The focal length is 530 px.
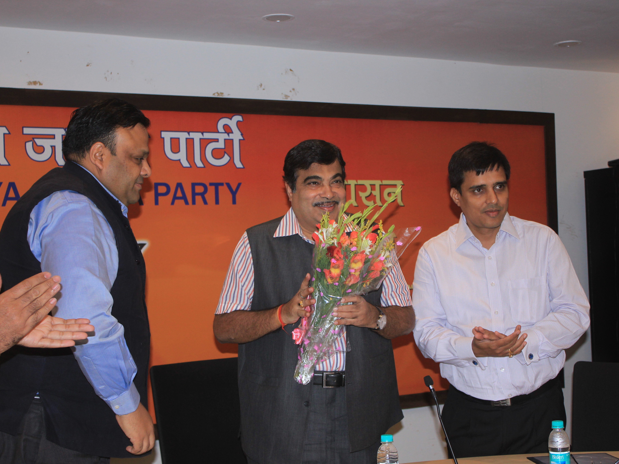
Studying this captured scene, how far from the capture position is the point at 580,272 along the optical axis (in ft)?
14.3

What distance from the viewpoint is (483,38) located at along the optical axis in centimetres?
365

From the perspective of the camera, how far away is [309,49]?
151 inches

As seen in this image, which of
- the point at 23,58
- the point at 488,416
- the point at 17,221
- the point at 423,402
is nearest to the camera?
the point at 17,221

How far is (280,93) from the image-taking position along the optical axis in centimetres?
378

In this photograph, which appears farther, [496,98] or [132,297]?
[496,98]

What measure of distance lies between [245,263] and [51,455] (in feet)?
3.15

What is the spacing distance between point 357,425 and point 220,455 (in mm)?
720

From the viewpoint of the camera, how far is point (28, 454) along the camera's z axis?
1670mm

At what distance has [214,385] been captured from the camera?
2.41m

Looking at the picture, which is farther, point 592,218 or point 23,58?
point 592,218

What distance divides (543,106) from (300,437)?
11.8 feet

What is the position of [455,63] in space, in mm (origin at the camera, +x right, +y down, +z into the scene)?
(1167, -1348, 4178)

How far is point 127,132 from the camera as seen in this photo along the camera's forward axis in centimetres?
196

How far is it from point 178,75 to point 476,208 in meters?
2.23

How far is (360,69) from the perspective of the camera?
3.96 metres

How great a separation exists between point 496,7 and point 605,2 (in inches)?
25.2

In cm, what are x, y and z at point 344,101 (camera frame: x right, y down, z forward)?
(26, -97, 392)

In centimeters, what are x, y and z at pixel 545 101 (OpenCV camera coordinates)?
(199, -110, 438)

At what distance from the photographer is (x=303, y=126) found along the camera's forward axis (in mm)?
3805

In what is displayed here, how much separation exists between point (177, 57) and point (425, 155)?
1948 millimetres

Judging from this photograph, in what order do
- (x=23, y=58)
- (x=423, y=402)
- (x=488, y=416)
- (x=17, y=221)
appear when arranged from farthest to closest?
(x=423, y=402), (x=23, y=58), (x=488, y=416), (x=17, y=221)

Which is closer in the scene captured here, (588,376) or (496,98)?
(588,376)
